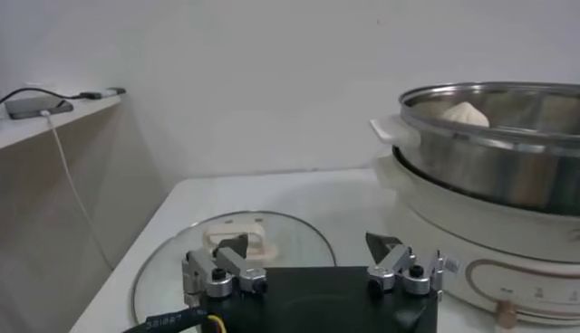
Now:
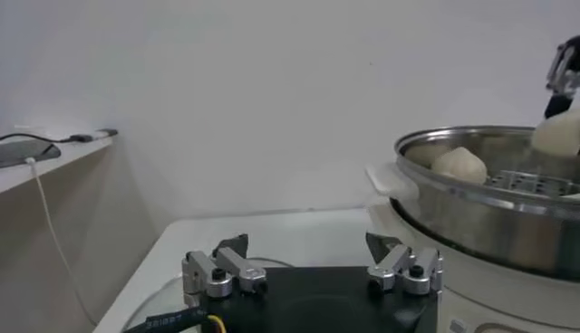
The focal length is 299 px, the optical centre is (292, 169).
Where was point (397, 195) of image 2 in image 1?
[399, 142]
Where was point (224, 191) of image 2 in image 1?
[230, 151]
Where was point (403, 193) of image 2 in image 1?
[406, 140]
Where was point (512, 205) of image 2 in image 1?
[511, 146]
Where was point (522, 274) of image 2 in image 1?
[515, 211]
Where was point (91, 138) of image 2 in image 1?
[101, 96]
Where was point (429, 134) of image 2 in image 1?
[433, 90]
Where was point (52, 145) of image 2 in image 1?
[63, 100]
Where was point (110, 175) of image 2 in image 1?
[119, 134]
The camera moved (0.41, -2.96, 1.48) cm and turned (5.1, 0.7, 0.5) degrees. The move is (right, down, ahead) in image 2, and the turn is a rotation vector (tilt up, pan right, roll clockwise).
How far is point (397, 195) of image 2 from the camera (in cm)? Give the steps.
In image 1: (399, 142)
Lens distortion: small
Corrected for the turn = (399, 142) rotated by (-5.1, -0.7, -0.5) degrees = (394, 168)
Parallax in y = 168 - 195 = -27 px
Pixels from centre = 168 - 169 = -1 px
Depth = (focal length × move down - pixels from centre × move ahead) / parallax = (299 × (-2.96) - (-1) × 1.48) / (-27) = (-885.04 - (-1.48)) / (-27) = -883.56 / (-27) = 32.7 cm
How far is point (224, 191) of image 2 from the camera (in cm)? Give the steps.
In image 1: (230, 151)
Lens distortion: small
Corrected for the turn = (230, 151) rotated by (-5.1, -0.7, -0.5) degrees = (226, 178)
Parallax in y = 178 - 191 = -13 px
Pixels from centre = 178 - 169 = 9 px
Depth = (focal length × move down - pixels from centre × move ahead) / parallax = (299 × (-2.96) - 9 × 1.48) / (-13) = (-885.04 - 13.32) / (-13) = -898.36 / (-13) = 69.1 cm
